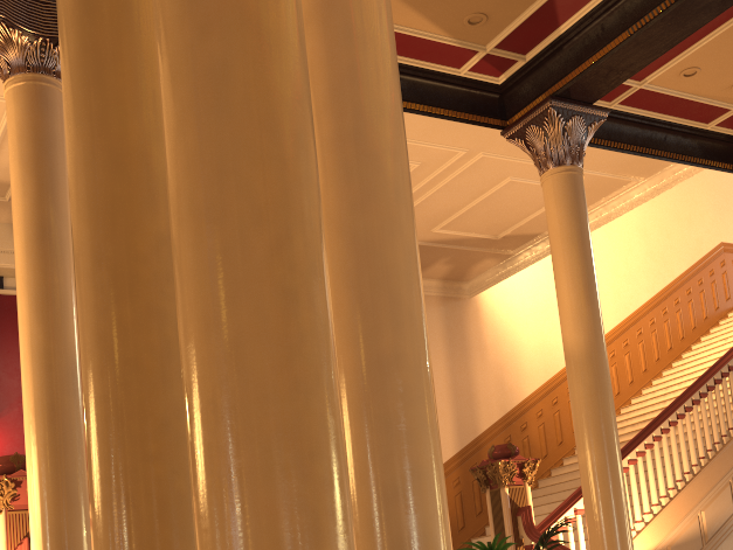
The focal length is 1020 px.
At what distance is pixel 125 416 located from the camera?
285cm

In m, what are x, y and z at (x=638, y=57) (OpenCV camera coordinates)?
(2.08, -1.64, 8.18)

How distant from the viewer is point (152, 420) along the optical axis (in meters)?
2.85

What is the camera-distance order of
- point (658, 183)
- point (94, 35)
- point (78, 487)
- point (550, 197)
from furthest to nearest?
point (658, 183)
point (550, 197)
point (78, 487)
point (94, 35)

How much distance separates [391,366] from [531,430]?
11.3 metres

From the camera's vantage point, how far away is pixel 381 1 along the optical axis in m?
3.80

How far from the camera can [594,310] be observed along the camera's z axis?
832 centimetres

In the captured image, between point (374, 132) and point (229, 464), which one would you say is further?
point (374, 132)

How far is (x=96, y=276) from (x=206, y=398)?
0.97m

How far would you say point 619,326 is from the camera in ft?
51.6

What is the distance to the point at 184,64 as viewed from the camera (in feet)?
7.90

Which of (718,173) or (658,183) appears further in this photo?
(718,173)

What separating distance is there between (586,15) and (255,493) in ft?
22.2

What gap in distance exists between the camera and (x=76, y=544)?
18.7 ft

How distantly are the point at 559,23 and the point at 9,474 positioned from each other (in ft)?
17.1

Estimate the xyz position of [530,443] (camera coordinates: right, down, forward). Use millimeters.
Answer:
(2344, 2357, 14130)

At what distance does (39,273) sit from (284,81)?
164 inches

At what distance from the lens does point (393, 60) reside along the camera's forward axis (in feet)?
12.3

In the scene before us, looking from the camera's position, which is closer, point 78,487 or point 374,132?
point 374,132

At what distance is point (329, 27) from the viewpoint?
371cm

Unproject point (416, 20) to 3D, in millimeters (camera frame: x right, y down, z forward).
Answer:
(354, -1838, 7978)

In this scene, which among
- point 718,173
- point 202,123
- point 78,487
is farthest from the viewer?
point 718,173

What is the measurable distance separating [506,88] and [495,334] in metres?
6.04
